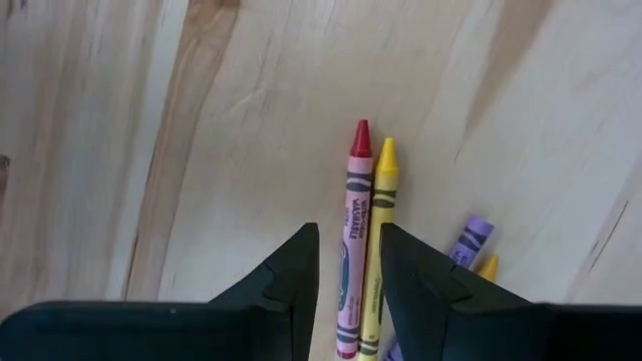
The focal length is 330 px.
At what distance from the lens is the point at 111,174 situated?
10.9 centimetres

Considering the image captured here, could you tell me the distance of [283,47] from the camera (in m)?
0.105

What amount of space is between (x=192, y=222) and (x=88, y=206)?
0.035 m

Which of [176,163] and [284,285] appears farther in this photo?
[176,163]

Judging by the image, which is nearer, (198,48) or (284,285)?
(284,285)

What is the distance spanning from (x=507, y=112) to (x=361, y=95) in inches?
2.11

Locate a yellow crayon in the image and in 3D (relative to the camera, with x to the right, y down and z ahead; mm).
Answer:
(380, 212), at (20, 10, 114)

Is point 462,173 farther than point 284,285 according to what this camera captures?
Yes

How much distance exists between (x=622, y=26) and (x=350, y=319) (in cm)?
14.2

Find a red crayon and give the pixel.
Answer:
(356, 202)

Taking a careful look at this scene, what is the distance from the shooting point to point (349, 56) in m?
0.107

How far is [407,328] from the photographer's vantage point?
3.12 inches

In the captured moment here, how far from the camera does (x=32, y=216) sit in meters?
0.110

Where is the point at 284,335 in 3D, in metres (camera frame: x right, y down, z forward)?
(-0.006, 0.023, 0.049)

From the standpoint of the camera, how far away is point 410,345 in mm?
78

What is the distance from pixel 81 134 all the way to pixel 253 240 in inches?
2.61

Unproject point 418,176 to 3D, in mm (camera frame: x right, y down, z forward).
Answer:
(35, -2, 119)

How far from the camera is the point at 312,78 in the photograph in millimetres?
108

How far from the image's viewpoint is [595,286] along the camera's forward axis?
0.137 metres
